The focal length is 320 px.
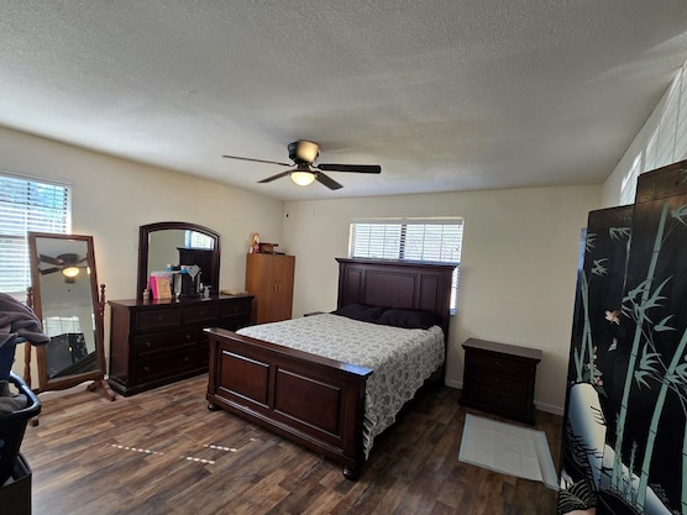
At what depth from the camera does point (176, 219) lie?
13.1 feet

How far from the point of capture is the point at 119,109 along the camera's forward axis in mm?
2197

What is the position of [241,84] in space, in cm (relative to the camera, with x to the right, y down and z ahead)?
(-56, -94, 181)

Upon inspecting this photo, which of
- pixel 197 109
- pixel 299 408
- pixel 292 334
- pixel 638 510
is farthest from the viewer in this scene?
pixel 292 334

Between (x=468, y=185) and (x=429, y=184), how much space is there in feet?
1.47

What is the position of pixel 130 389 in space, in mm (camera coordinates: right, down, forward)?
(-2175, 1355, 3185)

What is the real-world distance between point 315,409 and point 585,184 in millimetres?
3568

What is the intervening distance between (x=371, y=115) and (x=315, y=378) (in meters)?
1.91

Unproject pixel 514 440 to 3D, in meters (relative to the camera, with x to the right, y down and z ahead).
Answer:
(1.54, 1.66, 2.88)

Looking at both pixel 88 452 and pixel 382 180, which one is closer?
pixel 88 452

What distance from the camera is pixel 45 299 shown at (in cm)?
289

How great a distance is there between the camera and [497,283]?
3.92 metres

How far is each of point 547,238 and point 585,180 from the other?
0.67 metres

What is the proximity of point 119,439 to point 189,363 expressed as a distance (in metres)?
1.34

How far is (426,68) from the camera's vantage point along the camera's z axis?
1585mm

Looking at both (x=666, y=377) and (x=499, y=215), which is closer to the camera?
(x=666, y=377)

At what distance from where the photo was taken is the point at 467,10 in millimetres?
1219

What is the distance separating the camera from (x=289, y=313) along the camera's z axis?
5380 millimetres

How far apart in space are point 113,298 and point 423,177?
12.0ft

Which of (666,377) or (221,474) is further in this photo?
(221,474)

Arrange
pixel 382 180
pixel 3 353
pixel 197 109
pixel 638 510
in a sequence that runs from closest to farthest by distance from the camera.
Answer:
pixel 3 353, pixel 638 510, pixel 197 109, pixel 382 180

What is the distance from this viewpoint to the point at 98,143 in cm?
297

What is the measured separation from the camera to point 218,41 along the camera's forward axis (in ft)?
4.77
